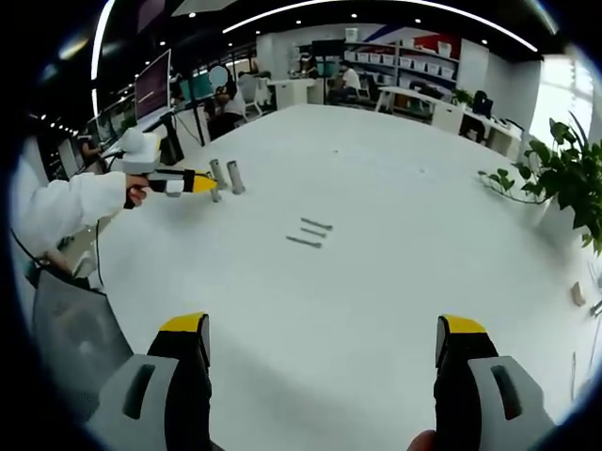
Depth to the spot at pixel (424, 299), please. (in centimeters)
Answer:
20.7 centimeters
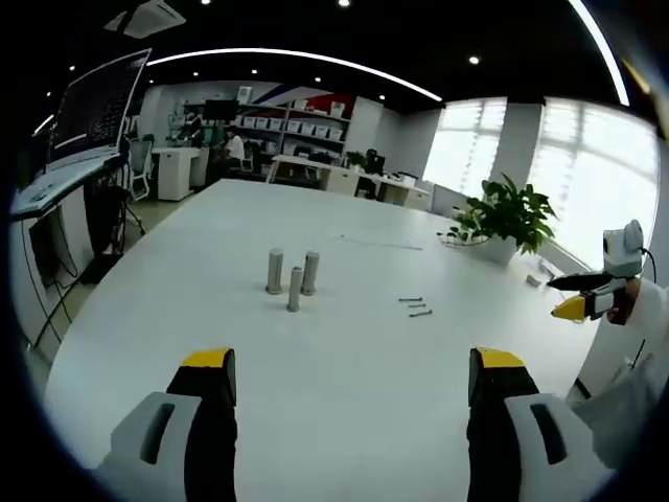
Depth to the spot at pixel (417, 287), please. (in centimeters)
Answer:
43.5 centimeters
